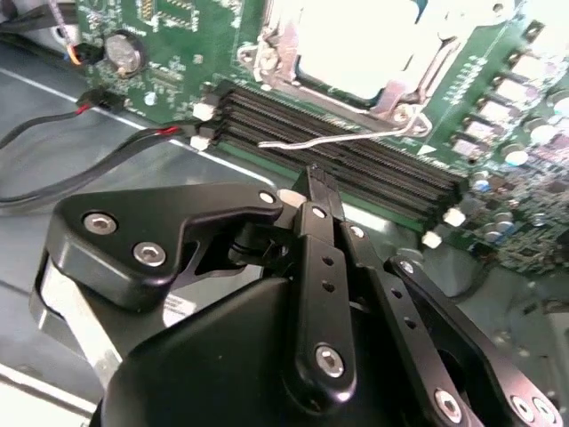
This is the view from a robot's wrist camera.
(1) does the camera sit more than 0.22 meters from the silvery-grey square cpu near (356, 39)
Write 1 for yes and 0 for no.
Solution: 0
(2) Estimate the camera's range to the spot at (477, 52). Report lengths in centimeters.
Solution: 14.5 centimeters from the camera.
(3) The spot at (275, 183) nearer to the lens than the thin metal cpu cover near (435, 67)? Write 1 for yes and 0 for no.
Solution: 0
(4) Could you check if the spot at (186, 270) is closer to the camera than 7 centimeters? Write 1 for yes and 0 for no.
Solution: 0
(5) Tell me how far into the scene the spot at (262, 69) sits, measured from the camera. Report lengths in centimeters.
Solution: The spot at (262, 69) sits about 17.1 centimeters away.
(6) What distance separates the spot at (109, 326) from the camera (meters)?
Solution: 0.066 meters, roughly.
